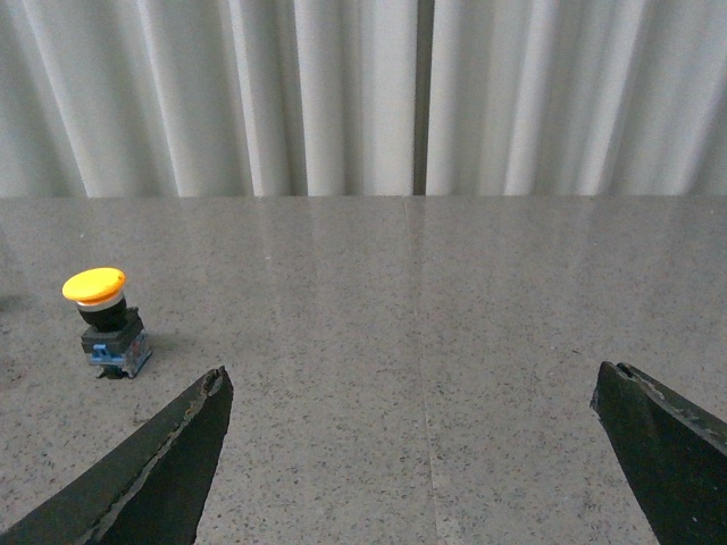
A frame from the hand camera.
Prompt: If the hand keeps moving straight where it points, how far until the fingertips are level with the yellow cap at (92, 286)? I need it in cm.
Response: 18.0 cm.

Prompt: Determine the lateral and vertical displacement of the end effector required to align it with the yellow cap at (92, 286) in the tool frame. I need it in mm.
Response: 190 mm left, then 86 mm down.

